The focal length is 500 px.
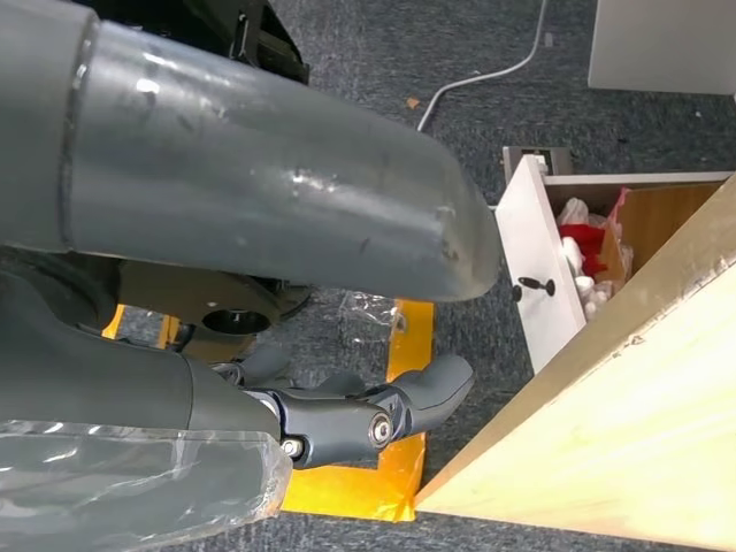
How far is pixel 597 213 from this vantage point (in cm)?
76.2

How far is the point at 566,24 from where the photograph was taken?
1045mm

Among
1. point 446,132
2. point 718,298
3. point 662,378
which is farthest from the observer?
point 446,132

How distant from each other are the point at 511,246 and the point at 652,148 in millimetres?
353

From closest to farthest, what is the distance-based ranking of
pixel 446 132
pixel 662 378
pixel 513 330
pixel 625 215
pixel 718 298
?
pixel 718 298 → pixel 662 378 → pixel 625 215 → pixel 513 330 → pixel 446 132

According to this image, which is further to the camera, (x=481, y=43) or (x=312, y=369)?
(x=481, y=43)

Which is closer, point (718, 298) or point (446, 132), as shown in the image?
point (718, 298)

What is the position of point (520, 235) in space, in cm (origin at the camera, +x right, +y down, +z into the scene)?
(22.4, -6.0, 75.0)

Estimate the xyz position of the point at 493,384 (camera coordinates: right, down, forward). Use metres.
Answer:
(0.176, 0.154, 0.708)

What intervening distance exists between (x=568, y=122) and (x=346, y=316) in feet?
1.831

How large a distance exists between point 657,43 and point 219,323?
0.917 meters

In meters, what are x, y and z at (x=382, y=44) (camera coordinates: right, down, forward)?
(0.028, -0.482, 1.037)

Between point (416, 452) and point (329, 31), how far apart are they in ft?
2.845

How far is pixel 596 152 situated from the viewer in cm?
90.0

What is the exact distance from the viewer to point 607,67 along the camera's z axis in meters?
0.933

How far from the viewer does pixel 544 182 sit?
714mm

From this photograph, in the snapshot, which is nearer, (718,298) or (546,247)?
(718,298)

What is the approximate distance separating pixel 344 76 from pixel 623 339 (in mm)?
971

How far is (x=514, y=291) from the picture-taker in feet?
2.285

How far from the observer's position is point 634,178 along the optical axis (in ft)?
2.387

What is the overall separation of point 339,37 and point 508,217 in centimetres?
56.3

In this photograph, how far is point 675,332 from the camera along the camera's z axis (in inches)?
4.67

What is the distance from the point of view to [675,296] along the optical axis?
0.108 meters
